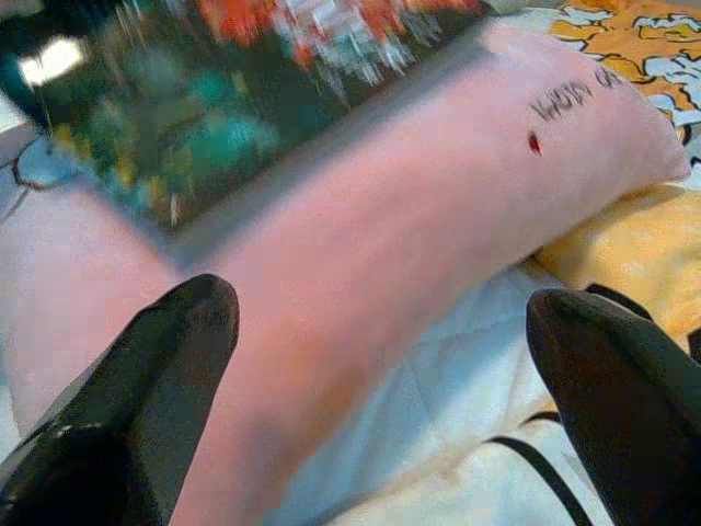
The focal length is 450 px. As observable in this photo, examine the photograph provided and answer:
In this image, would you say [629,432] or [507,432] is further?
[507,432]

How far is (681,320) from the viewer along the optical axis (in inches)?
9.35

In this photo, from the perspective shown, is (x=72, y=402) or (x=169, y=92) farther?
(x=169, y=92)

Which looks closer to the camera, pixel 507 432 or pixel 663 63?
pixel 507 432

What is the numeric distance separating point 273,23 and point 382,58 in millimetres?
57

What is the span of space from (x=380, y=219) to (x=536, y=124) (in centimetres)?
10.5

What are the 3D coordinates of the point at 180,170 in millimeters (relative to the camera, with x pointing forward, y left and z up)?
(163, 63, 33)

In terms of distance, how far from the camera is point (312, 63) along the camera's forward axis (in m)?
0.20

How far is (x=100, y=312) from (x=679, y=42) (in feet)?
3.18

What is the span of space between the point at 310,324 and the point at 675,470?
0.11 metres

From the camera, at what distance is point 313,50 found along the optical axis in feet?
0.66

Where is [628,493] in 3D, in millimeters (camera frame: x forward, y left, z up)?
(71, -44, -37)

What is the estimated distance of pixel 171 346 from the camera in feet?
0.23

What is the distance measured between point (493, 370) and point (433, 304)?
0.08 m

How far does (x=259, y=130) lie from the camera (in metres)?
0.17

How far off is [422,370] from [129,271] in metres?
0.14

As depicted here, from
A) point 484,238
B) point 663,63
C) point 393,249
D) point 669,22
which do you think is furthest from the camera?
point 669,22

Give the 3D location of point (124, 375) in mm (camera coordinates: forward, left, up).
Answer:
(64, 33, -17)

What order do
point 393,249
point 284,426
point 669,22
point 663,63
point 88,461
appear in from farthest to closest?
point 669,22
point 663,63
point 393,249
point 284,426
point 88,461

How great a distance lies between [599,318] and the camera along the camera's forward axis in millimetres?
78

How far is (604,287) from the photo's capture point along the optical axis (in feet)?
0.86

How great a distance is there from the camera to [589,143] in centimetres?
23.0

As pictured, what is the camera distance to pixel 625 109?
0.25 m
